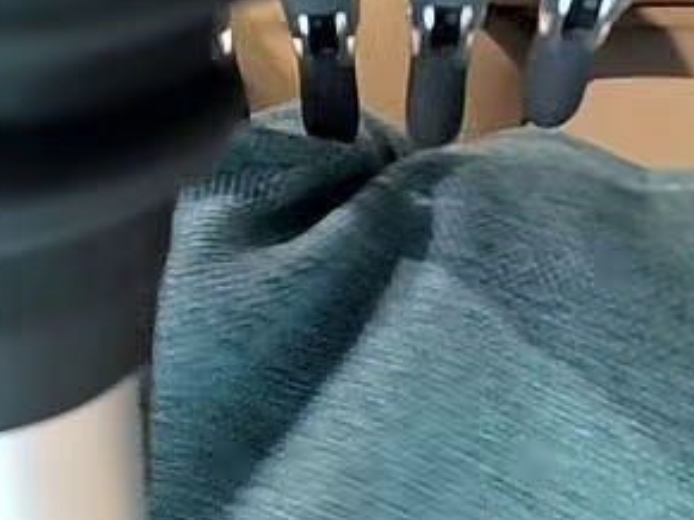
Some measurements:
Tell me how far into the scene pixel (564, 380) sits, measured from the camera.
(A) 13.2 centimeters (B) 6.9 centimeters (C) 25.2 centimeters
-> A
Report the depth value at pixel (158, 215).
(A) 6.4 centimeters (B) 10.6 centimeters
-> A
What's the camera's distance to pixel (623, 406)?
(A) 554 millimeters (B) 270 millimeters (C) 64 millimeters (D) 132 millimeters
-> D
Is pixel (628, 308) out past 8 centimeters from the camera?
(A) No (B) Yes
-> B
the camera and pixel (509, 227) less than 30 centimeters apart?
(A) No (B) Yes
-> B
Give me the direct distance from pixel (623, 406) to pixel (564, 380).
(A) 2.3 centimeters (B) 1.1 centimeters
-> B
